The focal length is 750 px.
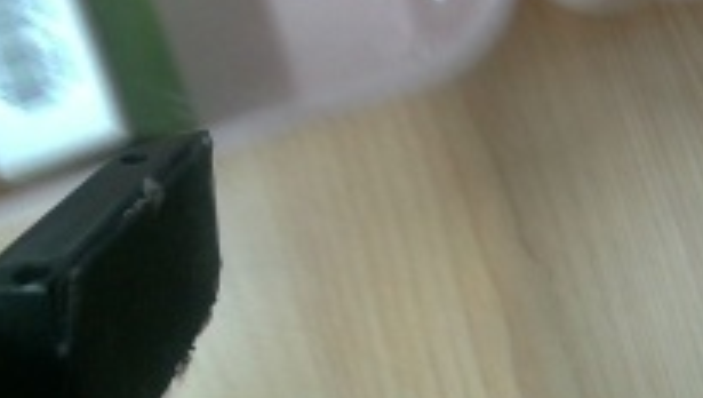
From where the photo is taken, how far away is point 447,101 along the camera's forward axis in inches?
9.97

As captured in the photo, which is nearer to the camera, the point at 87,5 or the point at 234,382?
the point at 87,5

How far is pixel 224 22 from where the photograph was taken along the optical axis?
248 mm

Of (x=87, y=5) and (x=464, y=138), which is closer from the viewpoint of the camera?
(x=87, y=5)

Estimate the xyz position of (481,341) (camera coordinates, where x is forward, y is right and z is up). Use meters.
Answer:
(0.262, 0.046, -0.050)

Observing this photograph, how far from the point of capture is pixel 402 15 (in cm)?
24.7

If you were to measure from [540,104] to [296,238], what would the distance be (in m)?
0.10

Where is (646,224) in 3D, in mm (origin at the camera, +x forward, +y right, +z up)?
(257, 105, -9)

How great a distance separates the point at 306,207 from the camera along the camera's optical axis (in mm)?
258

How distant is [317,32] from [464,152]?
0.07 m

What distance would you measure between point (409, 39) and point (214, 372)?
0.432ft

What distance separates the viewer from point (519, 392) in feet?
0.87

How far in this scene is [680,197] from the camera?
25.6 centimetres

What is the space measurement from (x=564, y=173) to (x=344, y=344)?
9.7 cm

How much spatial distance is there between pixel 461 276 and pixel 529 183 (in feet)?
0.13

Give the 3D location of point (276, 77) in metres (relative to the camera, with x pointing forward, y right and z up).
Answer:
(0.250, -0.024, 0.041)

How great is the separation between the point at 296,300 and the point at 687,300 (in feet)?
0.46

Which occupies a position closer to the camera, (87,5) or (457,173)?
(87,5)

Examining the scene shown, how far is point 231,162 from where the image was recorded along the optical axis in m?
0.26

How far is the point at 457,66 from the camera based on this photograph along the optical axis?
0.823 ft

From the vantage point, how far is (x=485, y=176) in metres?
0.26
